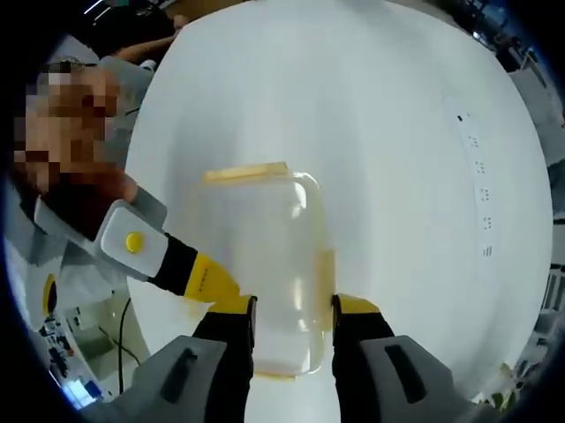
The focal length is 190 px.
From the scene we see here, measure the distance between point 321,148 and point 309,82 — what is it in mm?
104

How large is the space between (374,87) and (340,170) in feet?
0.459

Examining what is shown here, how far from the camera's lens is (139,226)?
63 millimetres

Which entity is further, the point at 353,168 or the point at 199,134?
the point at 199,134

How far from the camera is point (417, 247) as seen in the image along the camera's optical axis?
0.174 meters

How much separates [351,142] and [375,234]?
10.5 centimetres

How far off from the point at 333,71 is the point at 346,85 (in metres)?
0.033

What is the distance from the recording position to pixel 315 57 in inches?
8.07

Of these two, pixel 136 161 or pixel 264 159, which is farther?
pixel 136 161

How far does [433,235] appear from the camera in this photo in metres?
0.172

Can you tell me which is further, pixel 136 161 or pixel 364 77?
pixel 136 161

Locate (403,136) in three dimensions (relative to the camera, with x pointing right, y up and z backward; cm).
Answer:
(13.8, 9.6, -18.3)

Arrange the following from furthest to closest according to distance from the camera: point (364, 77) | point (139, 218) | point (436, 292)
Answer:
point (364, 77)
point (436, 292)
point (139, 218)

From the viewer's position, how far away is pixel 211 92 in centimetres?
22.2

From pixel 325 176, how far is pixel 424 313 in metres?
0.213

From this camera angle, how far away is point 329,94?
0.650ft

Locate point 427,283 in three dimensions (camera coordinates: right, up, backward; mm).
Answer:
(166, -83, -169)

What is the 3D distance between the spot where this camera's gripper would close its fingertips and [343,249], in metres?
0.075

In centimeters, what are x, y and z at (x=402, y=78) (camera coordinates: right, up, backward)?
(16.9, 20.5, -18.6)

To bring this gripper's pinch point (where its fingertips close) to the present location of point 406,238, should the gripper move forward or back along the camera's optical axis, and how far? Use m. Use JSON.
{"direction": "forward", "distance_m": 0.049}

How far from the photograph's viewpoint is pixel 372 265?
0.181 m

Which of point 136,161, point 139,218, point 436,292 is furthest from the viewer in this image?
point 136,161

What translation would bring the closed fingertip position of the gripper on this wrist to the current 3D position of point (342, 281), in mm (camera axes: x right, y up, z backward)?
(44, -15, -55)

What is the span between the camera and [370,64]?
0.194 meters

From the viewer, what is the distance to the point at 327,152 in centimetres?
19.4

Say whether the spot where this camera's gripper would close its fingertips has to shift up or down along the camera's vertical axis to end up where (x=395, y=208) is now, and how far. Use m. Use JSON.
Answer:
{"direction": "up", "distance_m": 0.062}

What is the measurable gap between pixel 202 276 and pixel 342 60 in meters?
0.313
